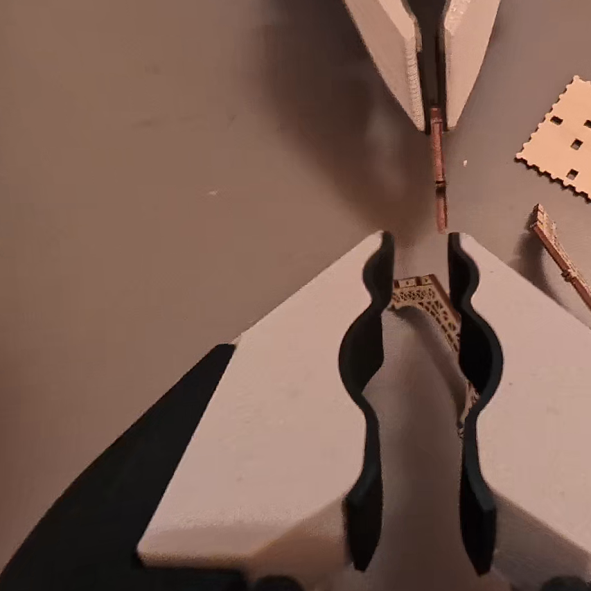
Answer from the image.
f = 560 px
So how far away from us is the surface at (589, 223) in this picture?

Roughly 0.194m from the viewpoint.

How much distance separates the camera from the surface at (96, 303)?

Roughly 0.248m from the viewpoint.

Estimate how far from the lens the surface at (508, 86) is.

0.221m from the camera.

